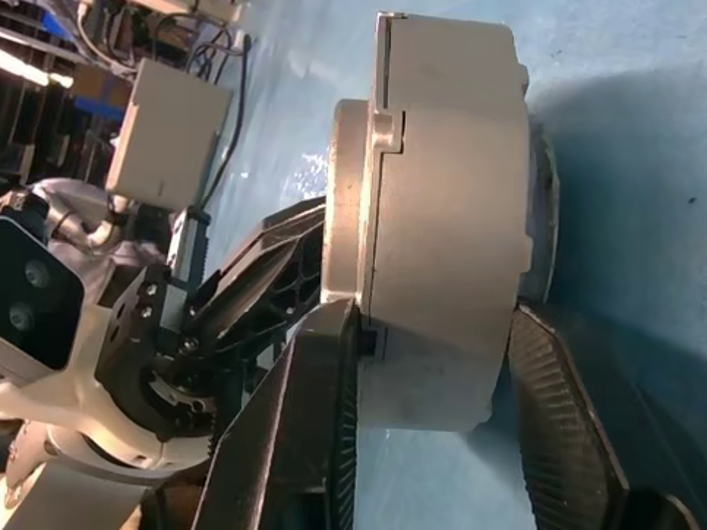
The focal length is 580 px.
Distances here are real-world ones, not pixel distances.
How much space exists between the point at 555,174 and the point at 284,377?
68 mm

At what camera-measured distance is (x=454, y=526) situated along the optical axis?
155mm

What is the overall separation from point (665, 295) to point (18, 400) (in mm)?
181

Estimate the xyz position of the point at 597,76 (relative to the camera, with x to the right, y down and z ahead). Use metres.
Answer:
(0.060, -0.046, 0.138)

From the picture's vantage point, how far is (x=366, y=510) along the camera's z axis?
0.20 meters

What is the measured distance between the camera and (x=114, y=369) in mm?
183

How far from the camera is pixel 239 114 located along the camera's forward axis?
0.61 m

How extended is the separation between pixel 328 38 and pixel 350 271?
31.1cm

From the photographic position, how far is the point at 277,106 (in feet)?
1.52

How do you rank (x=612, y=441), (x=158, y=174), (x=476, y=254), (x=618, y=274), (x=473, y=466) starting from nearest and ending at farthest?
(x=612, y=441), (x=476, y=254), (x=618, y=274), (x=473, y=466), (x=158, y=174)

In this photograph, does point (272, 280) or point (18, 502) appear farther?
point (18, 502)

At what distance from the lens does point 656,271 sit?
0.11 meters

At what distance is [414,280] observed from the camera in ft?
0.30

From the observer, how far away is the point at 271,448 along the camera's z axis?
0.214ft

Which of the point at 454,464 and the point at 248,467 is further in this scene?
the point at 454,464

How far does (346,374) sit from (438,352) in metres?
0.03

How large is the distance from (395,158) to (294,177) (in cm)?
27.7

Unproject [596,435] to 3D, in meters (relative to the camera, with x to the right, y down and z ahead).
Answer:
(0.027, 0.019, 0.063)

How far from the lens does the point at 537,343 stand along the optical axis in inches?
3.21

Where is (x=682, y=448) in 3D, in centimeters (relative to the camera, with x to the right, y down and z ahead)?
(3.6, 2.0, 6.3)

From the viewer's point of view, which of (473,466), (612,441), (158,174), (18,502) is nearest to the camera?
(612,441)

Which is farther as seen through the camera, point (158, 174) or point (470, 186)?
point (158, 174)

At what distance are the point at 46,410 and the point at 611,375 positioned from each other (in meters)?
0.17
